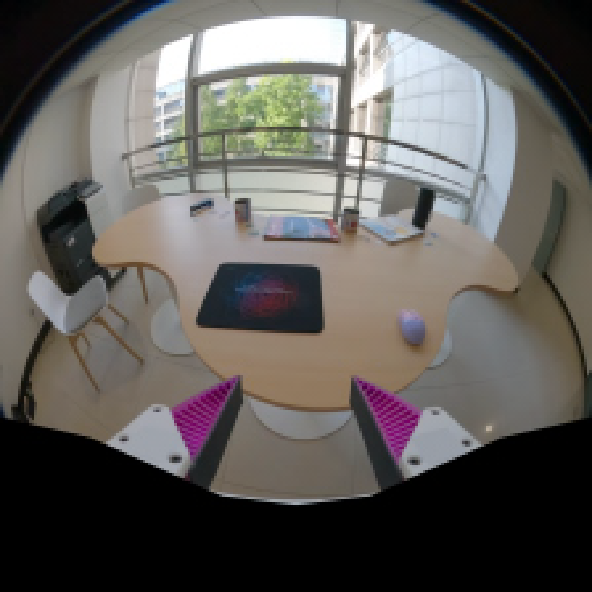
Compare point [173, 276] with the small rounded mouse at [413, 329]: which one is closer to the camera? small rounded mouse at [413, 329]
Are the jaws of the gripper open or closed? The jaws of the gripper are open.
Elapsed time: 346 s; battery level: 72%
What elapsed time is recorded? 346 s
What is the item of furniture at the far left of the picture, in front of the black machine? A white chair with wooden legs
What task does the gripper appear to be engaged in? Possibly moving a computer mouse onto a mat
